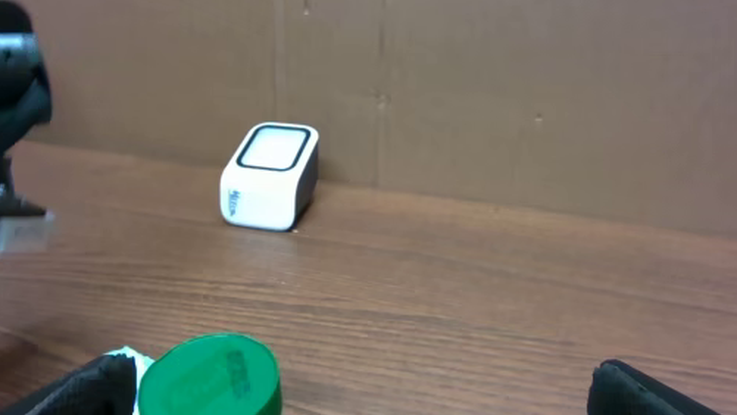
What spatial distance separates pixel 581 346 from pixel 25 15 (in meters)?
0.424

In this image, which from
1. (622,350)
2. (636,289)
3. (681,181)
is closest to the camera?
(622,350)

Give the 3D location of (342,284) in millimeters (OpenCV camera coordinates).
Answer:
(-24, 72, 443)

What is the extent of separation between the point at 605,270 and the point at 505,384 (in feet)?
0.692

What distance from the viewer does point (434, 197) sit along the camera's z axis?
0.629 meters

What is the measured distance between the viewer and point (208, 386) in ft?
0.640

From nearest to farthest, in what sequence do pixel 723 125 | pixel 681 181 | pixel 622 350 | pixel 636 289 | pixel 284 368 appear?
1. pixel 284 368
2. pixel 622 350
3. pixel 636 289
4. pixel 723 125
5. pixel 681 181

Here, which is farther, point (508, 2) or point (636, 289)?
point (508, 2)

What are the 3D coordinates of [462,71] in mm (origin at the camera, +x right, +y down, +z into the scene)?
(111, -160, 563)

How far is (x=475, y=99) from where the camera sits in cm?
57.1

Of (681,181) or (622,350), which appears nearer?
(622,350)

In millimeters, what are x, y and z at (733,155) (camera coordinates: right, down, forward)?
(398, -57, 519)

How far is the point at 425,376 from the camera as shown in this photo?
0.345 m

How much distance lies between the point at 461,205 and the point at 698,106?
0.907 feet

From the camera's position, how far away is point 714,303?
43.3cm

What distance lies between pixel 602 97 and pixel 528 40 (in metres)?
0.104

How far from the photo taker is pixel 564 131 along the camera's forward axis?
558 mm

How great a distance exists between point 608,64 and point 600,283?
0.238 metres

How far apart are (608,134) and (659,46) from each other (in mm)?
102

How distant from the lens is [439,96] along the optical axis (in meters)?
0.582

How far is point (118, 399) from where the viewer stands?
0.090 meters

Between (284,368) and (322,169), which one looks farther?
(322,169)

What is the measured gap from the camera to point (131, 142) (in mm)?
747
